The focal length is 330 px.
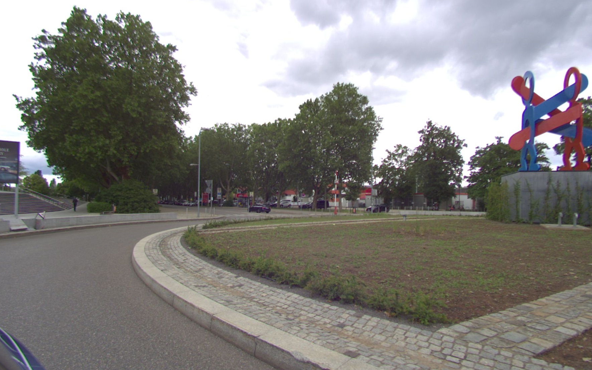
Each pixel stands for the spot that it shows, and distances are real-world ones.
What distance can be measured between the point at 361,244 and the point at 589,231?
9.64 metres

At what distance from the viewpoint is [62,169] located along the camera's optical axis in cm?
4705

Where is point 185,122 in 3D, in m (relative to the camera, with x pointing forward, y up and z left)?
(40.32, 7.43, 13.58)

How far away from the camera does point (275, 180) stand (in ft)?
260

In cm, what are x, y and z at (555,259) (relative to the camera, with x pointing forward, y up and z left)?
(706, -151, -536)

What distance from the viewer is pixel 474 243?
900cm

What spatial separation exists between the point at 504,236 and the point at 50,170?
2144 inches

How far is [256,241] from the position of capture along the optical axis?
10.7 metres

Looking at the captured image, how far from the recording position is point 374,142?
188 ft

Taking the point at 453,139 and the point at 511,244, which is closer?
the point at 511,244

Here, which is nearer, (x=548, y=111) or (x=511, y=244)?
(x=511, y=244)

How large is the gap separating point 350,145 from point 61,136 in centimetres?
3934

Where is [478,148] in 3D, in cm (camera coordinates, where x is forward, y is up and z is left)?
(5582, 585, -2997)

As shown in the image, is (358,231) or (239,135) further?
(239,135)

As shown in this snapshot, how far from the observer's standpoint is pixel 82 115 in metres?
35.1

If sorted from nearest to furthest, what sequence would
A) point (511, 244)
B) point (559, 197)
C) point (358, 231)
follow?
point (511, 244) < point (358, 231) < point (559, 197)

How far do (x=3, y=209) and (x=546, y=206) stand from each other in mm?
49569

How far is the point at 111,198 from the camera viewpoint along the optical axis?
1452 inches

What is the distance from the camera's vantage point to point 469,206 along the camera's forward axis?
67.7m

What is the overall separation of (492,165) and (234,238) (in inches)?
2004

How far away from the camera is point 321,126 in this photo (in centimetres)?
5367

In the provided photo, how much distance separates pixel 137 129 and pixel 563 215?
3644 cm

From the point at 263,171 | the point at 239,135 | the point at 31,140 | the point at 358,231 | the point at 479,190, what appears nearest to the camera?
the point at 358,231
